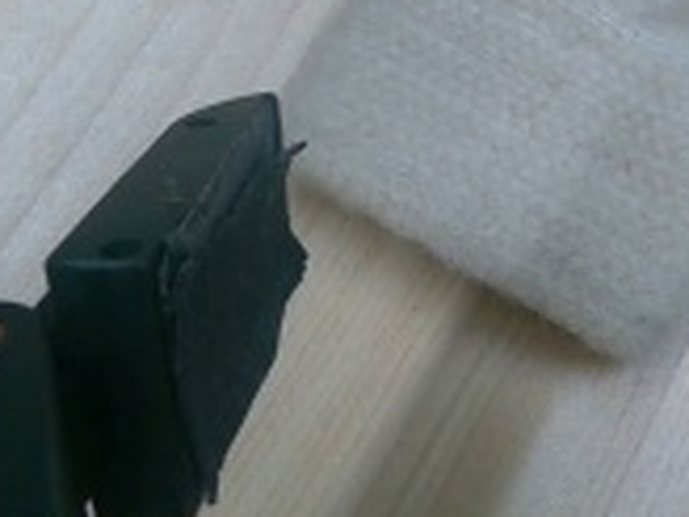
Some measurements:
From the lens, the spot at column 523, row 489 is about 14.7 cm away.
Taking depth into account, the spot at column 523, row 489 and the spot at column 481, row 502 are 0.7 cm apart.
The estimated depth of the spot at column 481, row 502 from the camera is 14.6 cm.
